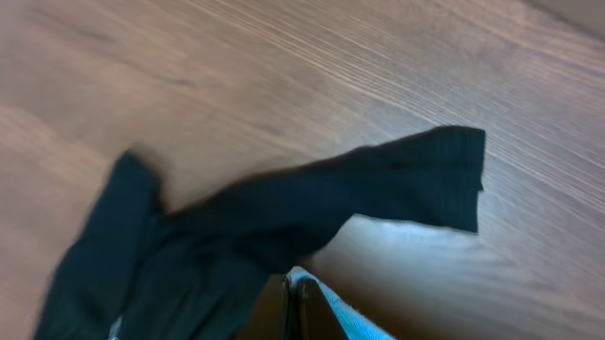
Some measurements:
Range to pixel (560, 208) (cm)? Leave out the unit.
36.4
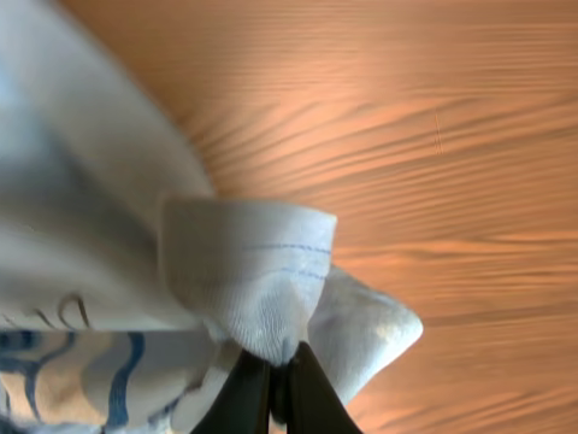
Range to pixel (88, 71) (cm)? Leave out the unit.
26.2
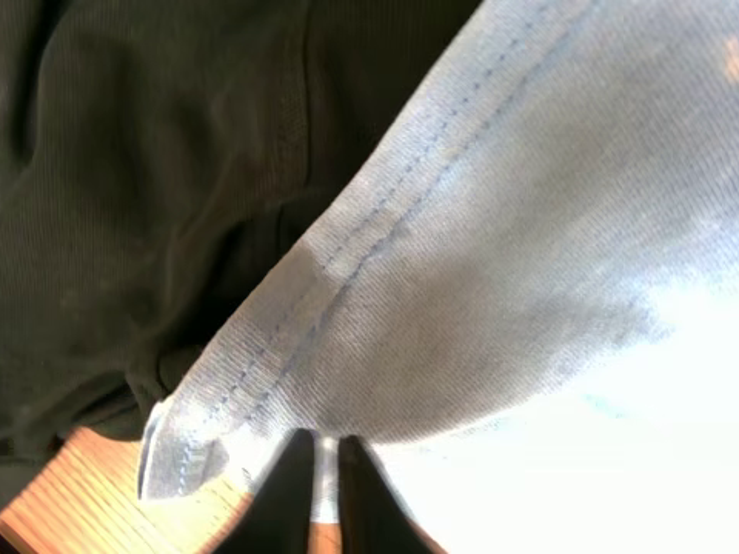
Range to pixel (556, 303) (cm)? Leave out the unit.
10.9
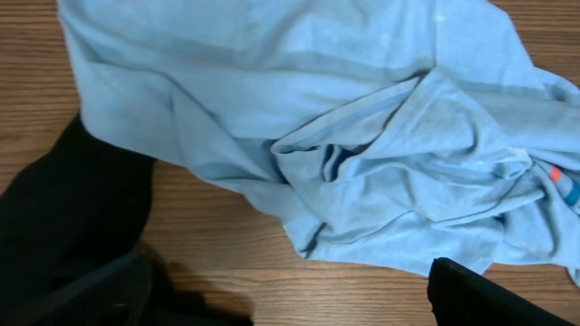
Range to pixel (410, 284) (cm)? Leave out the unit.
29.0
